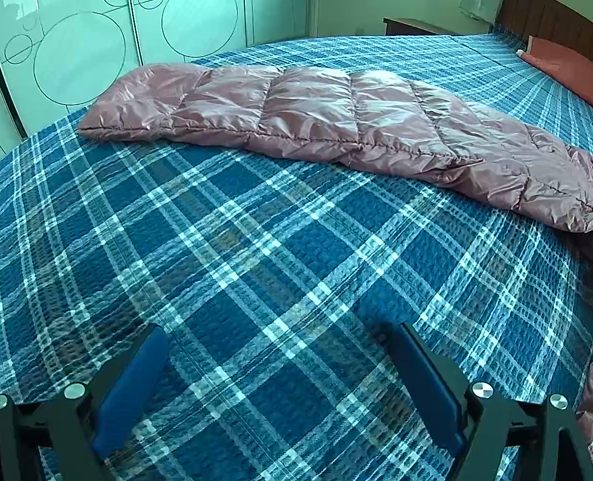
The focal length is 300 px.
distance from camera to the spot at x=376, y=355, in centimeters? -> 10.6 cm
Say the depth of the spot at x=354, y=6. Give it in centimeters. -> 155.8 cm
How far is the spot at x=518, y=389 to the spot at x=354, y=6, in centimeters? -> 220.9 cm
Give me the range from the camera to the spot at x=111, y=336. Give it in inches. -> 4.1 in
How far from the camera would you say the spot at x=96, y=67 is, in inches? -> 45.1 in
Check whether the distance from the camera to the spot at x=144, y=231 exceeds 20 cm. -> No
